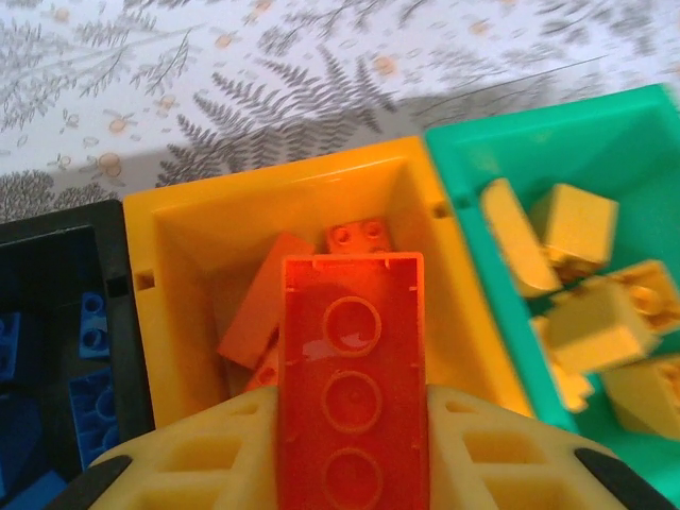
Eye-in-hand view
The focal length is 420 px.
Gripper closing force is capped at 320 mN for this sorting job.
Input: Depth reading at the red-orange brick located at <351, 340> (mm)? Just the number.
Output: 87
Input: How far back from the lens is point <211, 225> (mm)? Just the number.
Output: 171
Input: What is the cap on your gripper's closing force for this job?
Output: My closing force is capped at 320 mN.
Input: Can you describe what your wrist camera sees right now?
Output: I'm holding a red-orange toy brick between my yellow gripper fingers, above a yellow-orange bin with more red-orange bricks in it. A dark bin with blue bricks is on the left, and a green bin with yellow bricks is on the right. Behind them is a pale surface with a printed pattern of ferns and other plants.
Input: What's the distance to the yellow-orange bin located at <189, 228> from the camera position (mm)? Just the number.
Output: 168
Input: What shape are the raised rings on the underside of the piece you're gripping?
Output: They are round.
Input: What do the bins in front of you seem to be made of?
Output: They seem to be made of plastic.
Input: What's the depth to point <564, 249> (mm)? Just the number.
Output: 207
